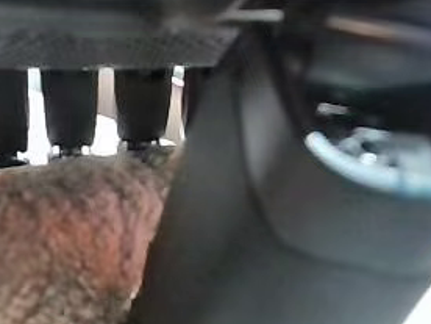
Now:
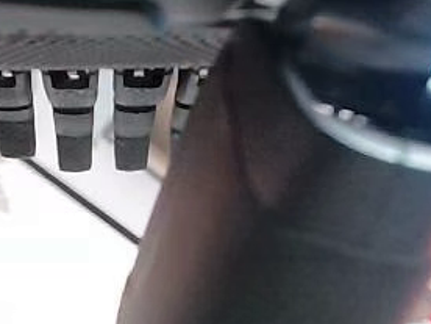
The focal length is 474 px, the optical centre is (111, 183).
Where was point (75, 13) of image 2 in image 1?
on the gripper
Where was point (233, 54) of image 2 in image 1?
on the gripper
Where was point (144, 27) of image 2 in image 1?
on the gripper
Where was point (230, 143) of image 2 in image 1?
on the gripper
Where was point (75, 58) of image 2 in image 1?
on the gripper
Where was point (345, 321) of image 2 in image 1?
on the gripper
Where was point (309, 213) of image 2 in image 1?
on the gripper
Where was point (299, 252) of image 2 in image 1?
on the gripper
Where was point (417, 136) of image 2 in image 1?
on the gripper
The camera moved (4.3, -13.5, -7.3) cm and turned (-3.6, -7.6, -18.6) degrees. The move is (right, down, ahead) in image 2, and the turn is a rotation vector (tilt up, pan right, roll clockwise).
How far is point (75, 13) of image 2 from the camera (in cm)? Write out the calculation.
In image 1: it moves with the camera, so can't triangulate
Estimated depth ≈ 6.5 cm
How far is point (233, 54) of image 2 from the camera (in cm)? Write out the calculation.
In image 1: it moves with the camera, so can't triangulate
Estimated depth ≈ 6.7 cm
